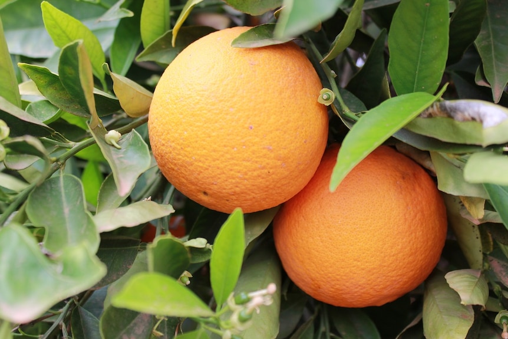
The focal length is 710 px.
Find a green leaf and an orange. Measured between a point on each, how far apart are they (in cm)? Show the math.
Green leaf: at (376, 131), depth ≈ 28.6 cm
Orange: at (238, 122), depth ≈ 30.7 cm
Gap across the image ≈ 5.6 cm
Depth gap = 30.7 − 28.6 = 2.1 cm
Total distance = √(gap across the image² + depth gap²) = √(5.6² + 2.1²) = 6.0 cm
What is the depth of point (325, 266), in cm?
34.0
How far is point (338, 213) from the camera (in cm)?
33.5
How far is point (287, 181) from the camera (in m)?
0.326
